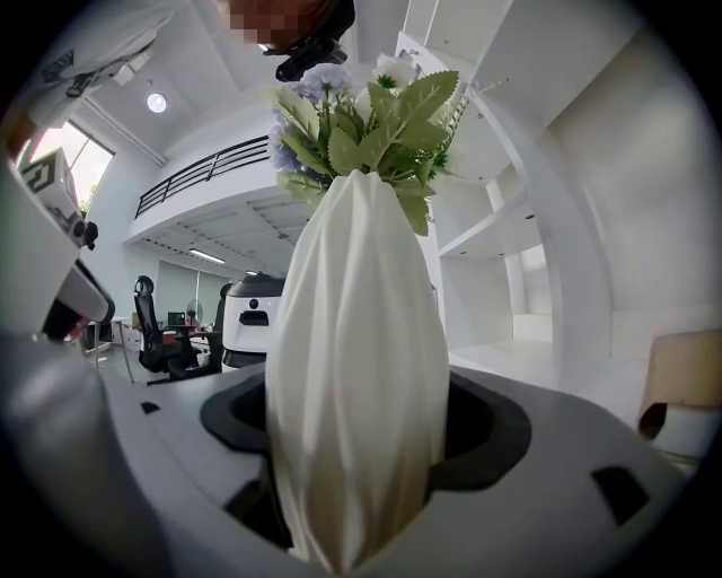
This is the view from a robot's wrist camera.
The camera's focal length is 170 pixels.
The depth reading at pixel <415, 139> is 9.9 cm.
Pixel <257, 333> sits 80.4 cm from the camera.
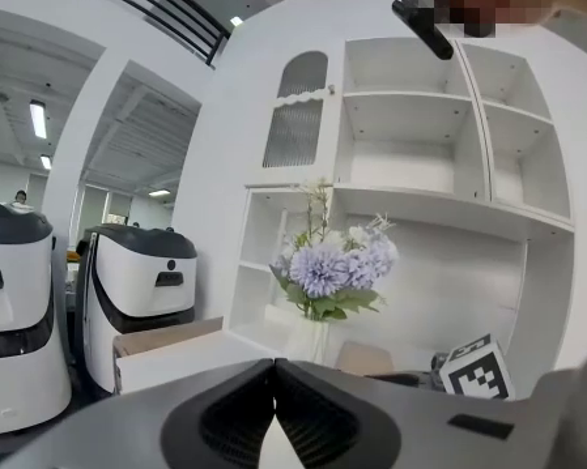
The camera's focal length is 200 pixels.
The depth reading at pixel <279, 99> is 67.2 cm.
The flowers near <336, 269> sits 20.4 cm from the camera.
